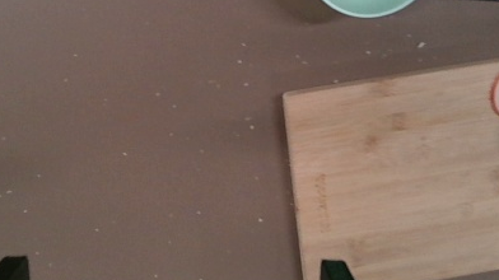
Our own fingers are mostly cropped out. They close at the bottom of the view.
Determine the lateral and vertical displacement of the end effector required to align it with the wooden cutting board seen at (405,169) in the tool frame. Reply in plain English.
Shift 211 millimetres to the right and 58 millimetres down.

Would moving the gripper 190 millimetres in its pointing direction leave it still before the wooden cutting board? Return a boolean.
true

